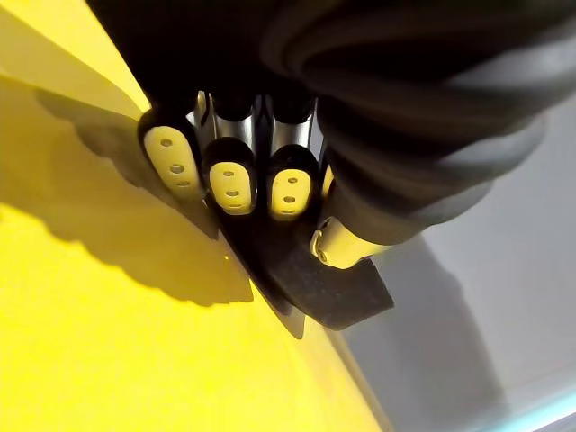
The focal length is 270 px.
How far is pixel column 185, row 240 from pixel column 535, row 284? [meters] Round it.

Around 0.87 m, point to point.

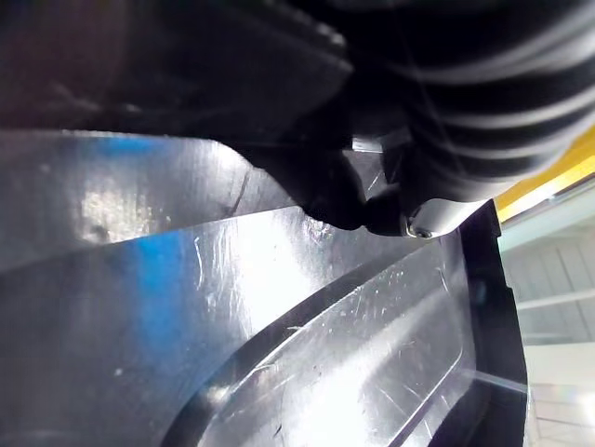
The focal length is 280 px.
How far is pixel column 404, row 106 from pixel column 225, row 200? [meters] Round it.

Around 0.05 m, point to point.

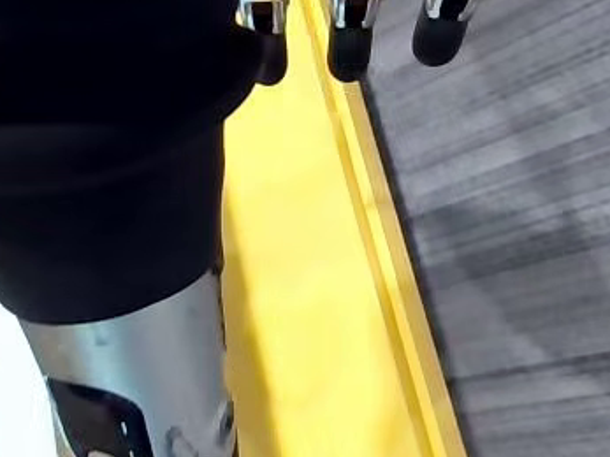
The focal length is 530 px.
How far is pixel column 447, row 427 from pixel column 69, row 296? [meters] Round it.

Around 0.44 m, point to point.

